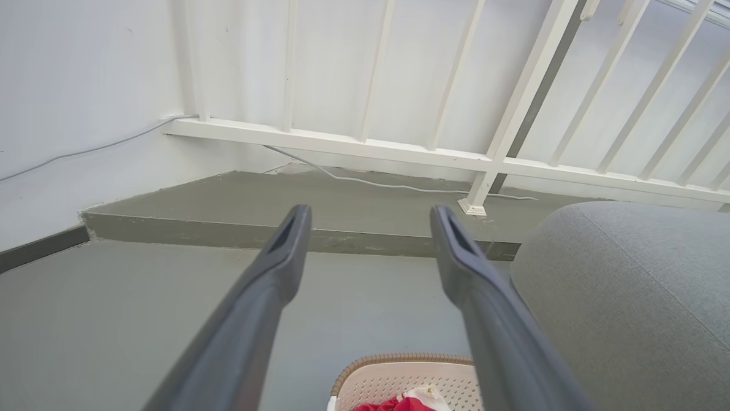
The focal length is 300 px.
distance camera the spot at (612, 80)
(in inches)
=> 33.6 inches
distance camera the spot at (99, 395)
(in inches)
=> 16.5 inches
distance camera the spot at (651, 19)
(in inches)
=> 29.3 inches
distance camera the spot at (597, 32)
(in inches)
=> 32.6 inches
distance camera the spot at (482, 42)
(in inches)
=> 34.3 inches
distance camera the spot at (442, 387)
(in inches)
=> 17.6 inches
How much distance lies between the spot at (99, 395) and the spot at (612, 80), point to point in inches?
=> 54.2 inches
